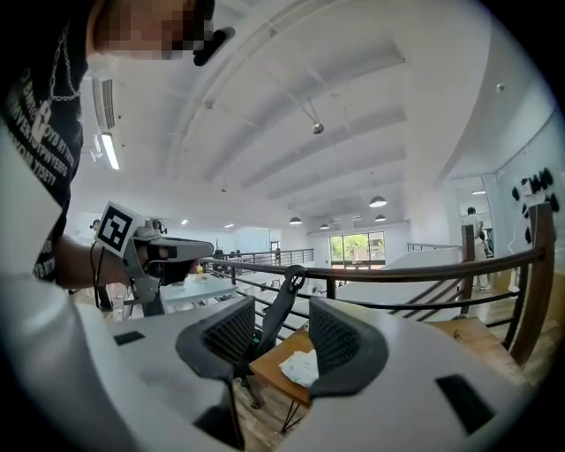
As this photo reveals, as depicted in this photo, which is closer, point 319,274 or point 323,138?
point 319,274

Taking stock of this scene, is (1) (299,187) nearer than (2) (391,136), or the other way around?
(2) (391,136)

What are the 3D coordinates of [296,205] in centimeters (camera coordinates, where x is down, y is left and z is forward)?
(-111.9, -64.0, 599.2)

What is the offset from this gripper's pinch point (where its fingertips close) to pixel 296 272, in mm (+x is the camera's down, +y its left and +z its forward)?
(211, -94, 699)

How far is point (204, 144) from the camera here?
2541 millimetres

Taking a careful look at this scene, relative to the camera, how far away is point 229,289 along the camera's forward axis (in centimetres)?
136.5

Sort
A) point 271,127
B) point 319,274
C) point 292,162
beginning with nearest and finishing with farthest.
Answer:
1. point 319,274
2. point 271,127
3. point 292,162

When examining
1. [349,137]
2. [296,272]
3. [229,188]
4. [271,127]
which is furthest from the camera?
[229,188]

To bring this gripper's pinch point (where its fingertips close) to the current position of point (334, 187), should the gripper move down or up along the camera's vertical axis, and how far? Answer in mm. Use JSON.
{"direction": "up", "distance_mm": 1732}

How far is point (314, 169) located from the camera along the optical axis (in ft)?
13.539

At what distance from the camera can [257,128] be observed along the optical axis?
236.5cm

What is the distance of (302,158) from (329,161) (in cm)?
97.1

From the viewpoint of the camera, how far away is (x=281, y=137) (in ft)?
9.122

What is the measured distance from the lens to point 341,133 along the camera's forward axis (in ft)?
8.601

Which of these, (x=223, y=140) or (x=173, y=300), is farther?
(x=223, y=140)

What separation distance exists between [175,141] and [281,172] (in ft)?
10.168

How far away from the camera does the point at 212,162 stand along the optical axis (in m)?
3.292

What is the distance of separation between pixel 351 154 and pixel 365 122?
1102 mm

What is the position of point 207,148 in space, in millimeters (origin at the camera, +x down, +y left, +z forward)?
(-1977, 1827, 2711)

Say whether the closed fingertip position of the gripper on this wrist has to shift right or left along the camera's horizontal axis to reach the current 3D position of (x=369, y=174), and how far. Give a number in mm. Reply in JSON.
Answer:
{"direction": "right", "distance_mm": 3019}

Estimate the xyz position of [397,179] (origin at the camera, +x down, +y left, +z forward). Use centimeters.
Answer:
(-183.3, -421.2, 380.6)

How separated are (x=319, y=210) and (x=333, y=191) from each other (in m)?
1.265

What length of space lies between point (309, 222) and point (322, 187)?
6.220ft

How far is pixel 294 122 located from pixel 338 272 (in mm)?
2975

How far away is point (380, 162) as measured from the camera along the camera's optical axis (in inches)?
127.07

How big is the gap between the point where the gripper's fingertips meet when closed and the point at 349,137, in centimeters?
363.7

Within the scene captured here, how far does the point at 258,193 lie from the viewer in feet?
18.043
